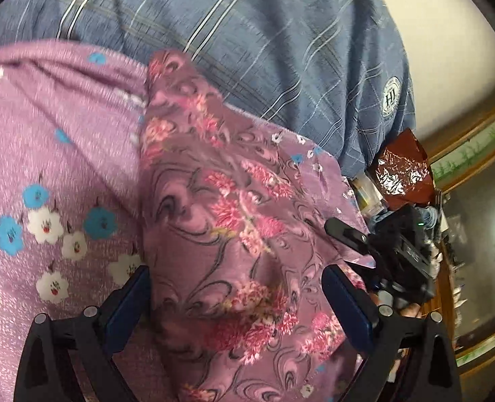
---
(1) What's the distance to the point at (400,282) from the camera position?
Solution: 179 mm
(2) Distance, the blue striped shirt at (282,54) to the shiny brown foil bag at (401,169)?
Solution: 540 mm
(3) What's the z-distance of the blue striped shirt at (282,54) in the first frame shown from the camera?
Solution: 215 mm
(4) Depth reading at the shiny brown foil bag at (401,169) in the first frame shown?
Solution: 520 mm
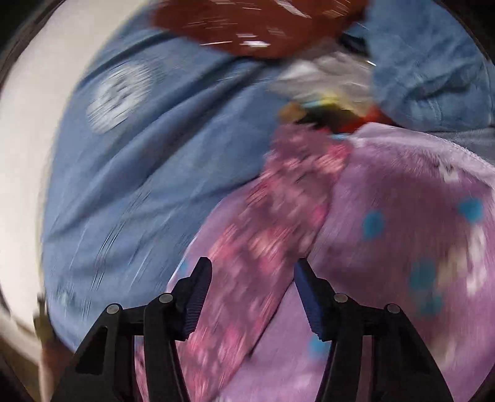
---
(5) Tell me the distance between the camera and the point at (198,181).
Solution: 245 mm
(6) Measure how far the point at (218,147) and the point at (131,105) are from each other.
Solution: 158 mm
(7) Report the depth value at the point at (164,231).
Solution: 261 mm
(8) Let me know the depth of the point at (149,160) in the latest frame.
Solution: 234 mm
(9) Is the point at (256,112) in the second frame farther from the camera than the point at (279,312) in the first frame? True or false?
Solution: True
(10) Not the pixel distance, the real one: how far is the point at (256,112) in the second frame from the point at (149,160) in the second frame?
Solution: 163 mm
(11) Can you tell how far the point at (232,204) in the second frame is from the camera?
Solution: 224 mm
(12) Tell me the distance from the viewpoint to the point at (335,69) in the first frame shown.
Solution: 262 mm
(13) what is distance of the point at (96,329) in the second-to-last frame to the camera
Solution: 51 mm
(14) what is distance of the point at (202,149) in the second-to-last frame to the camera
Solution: 134 mm
